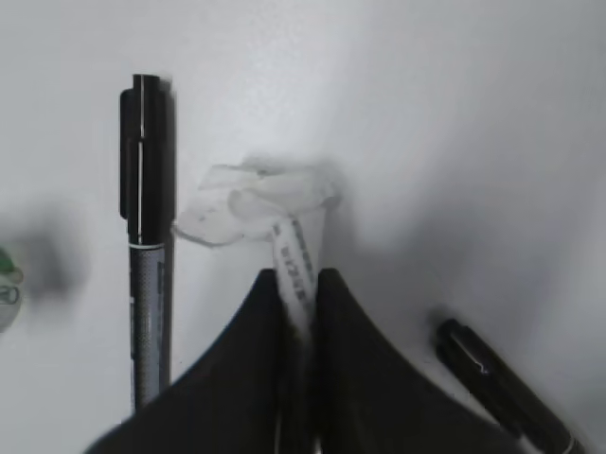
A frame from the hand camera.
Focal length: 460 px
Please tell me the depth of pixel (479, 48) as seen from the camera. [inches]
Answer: That's 5.0 in.
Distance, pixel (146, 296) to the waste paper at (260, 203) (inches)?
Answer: Close to 1.8 in.
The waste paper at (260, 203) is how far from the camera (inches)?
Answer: Approximately 5.0 in.
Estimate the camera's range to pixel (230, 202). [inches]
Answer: Looks like 5.3 in.
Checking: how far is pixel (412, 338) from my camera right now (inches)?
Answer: The depth is 5.6 in.
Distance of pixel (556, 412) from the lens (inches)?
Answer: 5.6 in from the camera.
